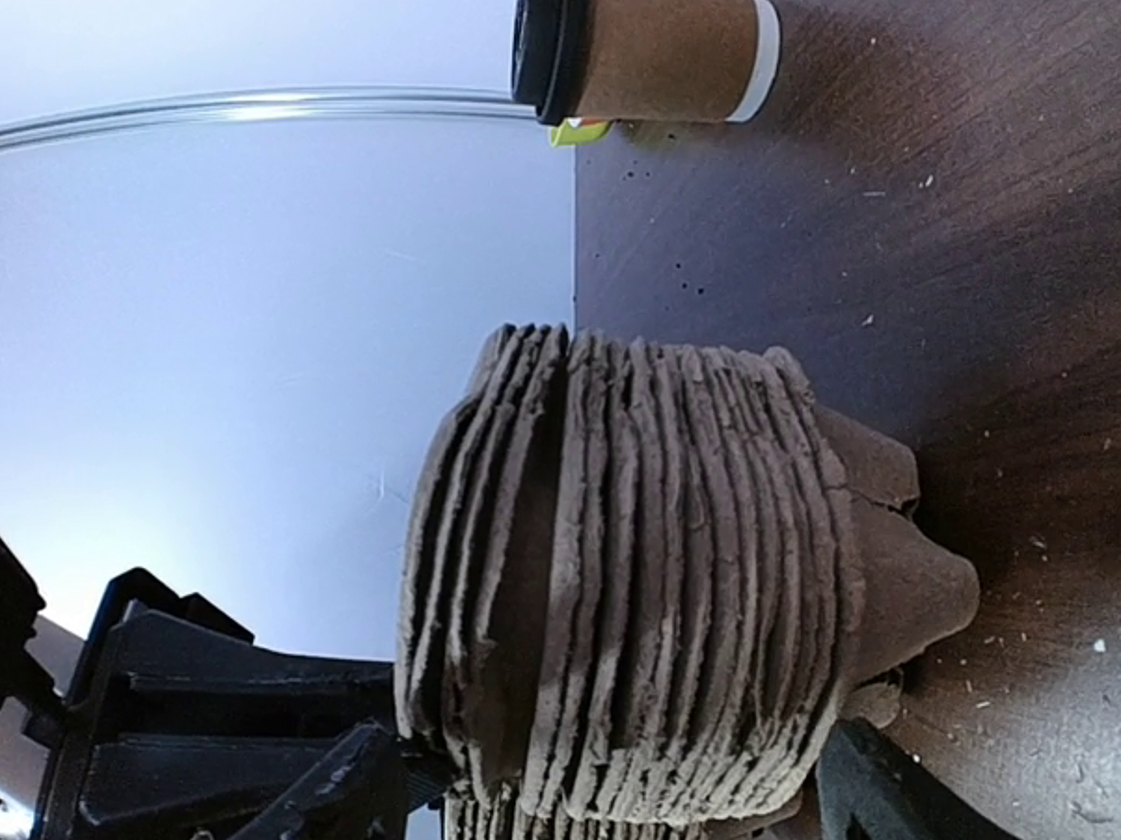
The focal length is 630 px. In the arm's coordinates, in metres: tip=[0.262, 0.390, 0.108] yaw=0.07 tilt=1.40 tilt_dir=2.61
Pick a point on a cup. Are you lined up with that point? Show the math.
Cup: pixel (648, 51)
Going straight down, the gripper lands at: (713, 752)
Offset right in the picture ~ -0.076 m
Offset up in the picture ~ 0.215 m
Picture right, in the arm's axes = (cos(yaw), sin(yaw)) = (cos(0.07), sin(0.07)) = (0.998, 0.070)
Picture up, in the arm's axes = (-sin(yaw), cos(yaw)) = (-0.070, 0.998)
Move = offset right * picture right + offset up * picture up = -0.076 * (0.998, 0.070) + 0.215 * (-0.070, 0.998) = (-0.091, 0.209) m
Goal = tip + move = (0.262, 0.390) + (-0.091, 0.209) = (0.171, 0.599) m
Distance to move = sqrt((-0.091)**2 + 0.209**2) = 0.228 m
Lined up (within 0.02 m)? 0.228 >= 0.02, so no
